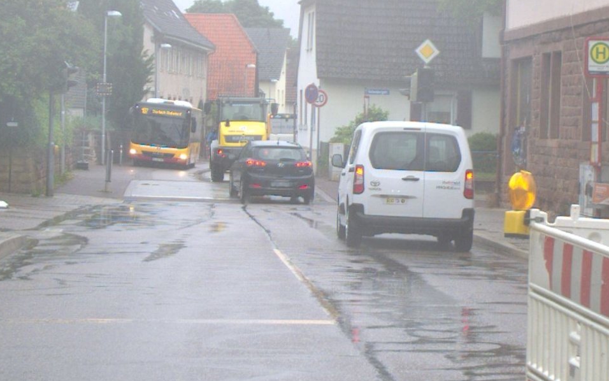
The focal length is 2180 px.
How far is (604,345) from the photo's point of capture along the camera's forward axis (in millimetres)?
9807

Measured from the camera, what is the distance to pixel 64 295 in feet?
67.3

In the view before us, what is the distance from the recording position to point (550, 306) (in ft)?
35.9

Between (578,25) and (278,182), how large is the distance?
12.4 meters

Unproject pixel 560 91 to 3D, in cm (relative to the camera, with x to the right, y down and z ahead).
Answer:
(494, -191, 4232)

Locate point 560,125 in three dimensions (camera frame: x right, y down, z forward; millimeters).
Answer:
(4942, -1248, 42241)

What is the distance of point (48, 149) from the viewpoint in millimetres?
47455

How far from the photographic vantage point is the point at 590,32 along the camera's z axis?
39.2m

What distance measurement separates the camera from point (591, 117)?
39.1 meters

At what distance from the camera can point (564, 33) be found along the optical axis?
4163cm

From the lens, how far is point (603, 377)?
976 centimetres

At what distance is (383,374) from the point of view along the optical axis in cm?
1418

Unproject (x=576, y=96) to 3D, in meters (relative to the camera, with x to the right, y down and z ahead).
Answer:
(5.08, -1.74, 41.01)

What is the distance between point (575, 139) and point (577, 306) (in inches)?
1203
